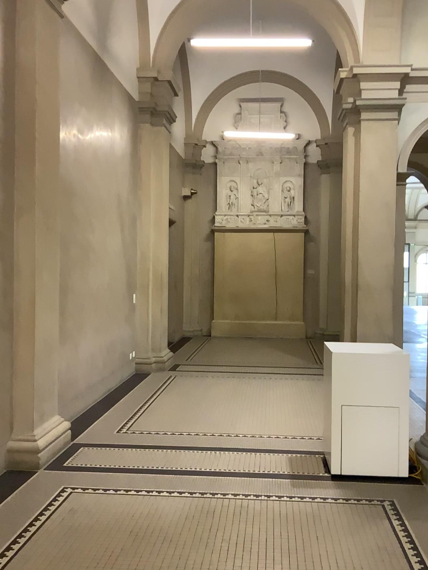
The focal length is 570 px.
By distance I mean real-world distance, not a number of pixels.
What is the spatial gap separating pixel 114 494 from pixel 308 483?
1.45 meters

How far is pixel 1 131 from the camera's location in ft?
14.8

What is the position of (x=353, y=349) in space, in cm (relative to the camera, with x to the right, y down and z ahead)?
(113, 52, 463)

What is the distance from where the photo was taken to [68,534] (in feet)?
11.6

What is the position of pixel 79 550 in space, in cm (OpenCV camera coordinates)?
(-77, 152, 334)

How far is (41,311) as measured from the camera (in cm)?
486

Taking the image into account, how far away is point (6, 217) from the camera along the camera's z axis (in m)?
4.57

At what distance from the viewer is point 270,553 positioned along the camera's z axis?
130 inches

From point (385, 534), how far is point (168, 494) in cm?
152

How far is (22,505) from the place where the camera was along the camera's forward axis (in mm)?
3953

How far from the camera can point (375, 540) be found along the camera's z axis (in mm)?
3465

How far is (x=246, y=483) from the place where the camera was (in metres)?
4.35

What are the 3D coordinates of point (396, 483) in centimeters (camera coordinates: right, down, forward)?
(141, 154, 443)

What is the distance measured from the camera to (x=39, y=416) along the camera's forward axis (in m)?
4.89
